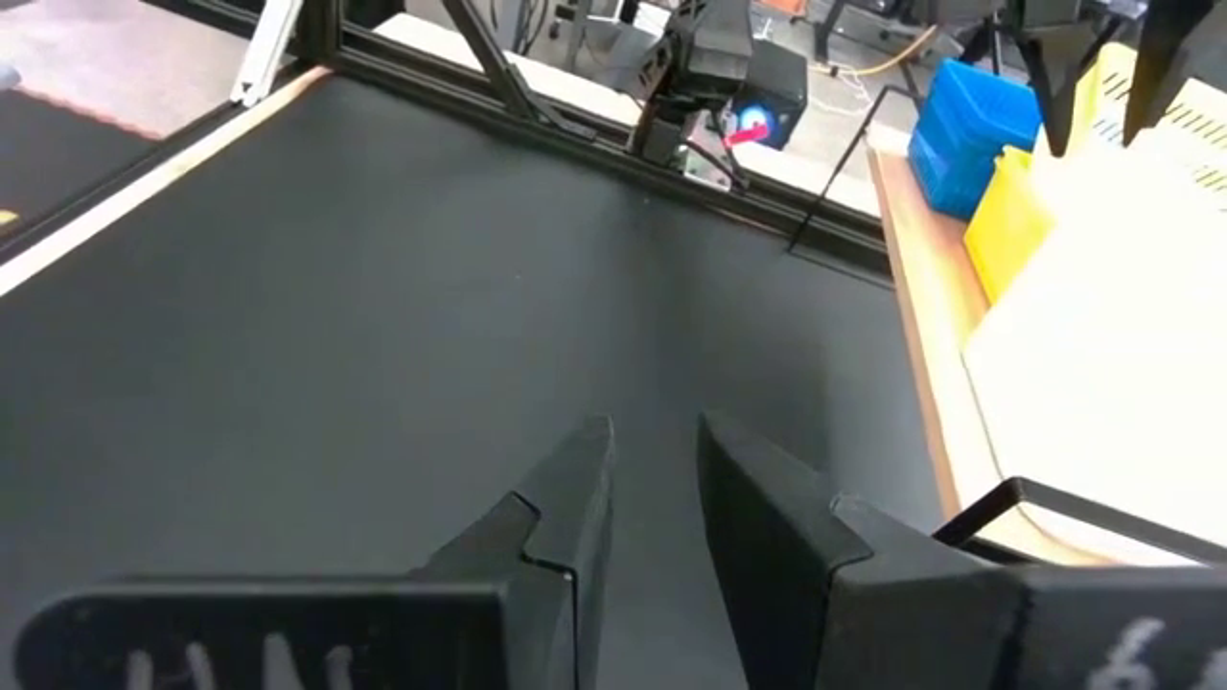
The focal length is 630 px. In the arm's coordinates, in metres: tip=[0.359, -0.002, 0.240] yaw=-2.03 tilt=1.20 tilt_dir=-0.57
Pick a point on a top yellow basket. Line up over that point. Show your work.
Top yellow basket: at (1195, 121)
Where the gripper would land: below the picture
Error right in the picture ≈ 0.263 m
Error up in the picture ≈ 0.216 m
Picture right, in the arm's axes = (cos(yaw), sin(yaw)) = (cos(-2.03), sin(-2.03)) = (-0.443, -0.896)
Picture up, in the arm's axes = (-sin(yaw), cos(yaw)) = (0.896, -0.443)
Move = error right × picture right + error up × picture up = 0.263 × (-0.443, -0.896) + 0.216 × (0.896, -0.443) = (0.077, -0.331) m
Target = tip + move = (0.359, -0.002) + (0.077, -0.331) = (0.436, -0.333) m
Length of the move = √(0.077² + (-0.331)²) = 0.340 m
Lined up before moving (within 0.02 m)? 0.340 ≥ 0.02, so no
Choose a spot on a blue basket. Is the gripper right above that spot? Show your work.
Blue basket: at (972, 117)
Where the gripper would land: below the picture
Error right in the picture ≈ 0.240 m
Error up in the picture ≈ 0.329 m
Picture right, in the arm's axes = (cos(yaw), sin(yaw)) = (cos(-2.03), sin(-2.03)) = (-0.443, -0.896)
Picture up, in the arm's axes = (-sin(yaw), cos(yaw)) = (0.896, -0.443)
Move = error right × picture right + error up × picture up = 0.240 × (-0.443, -0.896) + 0.329 × (0.896, -0.443) = (0.188, -0.361) m
Target = tip + move = (0.359, -0.002) + (0.188, -0.361) = (0.547, -0.363) m
Length of the move = √(0.188² + (-0.361)²) = 0.407 m
Lined up (within 0.02 m)? 0.407 ≥ 0.02, so no
